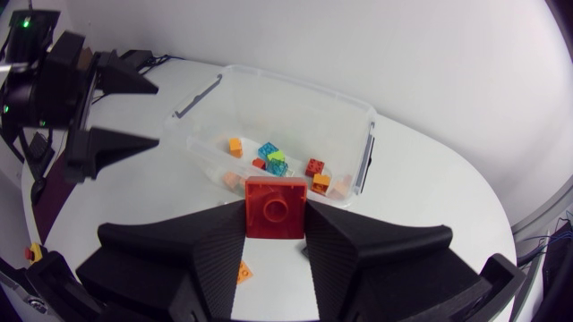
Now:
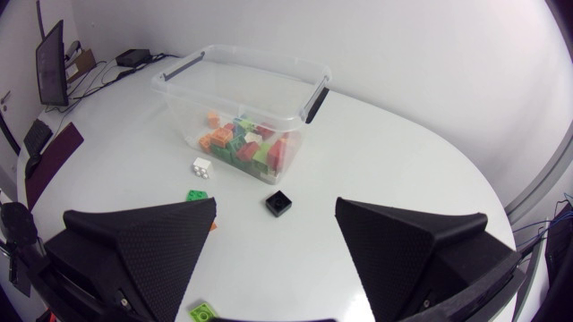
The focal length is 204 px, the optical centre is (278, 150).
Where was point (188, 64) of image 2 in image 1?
[203, 94]
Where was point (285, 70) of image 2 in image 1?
[321, 104]
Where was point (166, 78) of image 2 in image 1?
[179, 116]
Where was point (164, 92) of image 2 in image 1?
[179, 144]
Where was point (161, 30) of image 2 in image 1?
[164, 30]
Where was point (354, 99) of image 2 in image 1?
[380, 116]
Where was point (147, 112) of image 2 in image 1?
[156, 133]
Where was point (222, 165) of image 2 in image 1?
hidden
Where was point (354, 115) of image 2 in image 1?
[382, 137]
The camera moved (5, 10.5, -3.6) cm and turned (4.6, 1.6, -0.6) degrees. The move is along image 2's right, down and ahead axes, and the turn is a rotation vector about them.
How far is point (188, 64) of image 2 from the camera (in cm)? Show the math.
In image 1: (203, 94)
Lens distortion: too large to triangulate
Estimated depth: about 37.0 cm
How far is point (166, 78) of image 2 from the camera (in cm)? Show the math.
In image 1: (179, 116)
Lens distortion: too large to triangulate
Estimated depth: about 32.9 cm
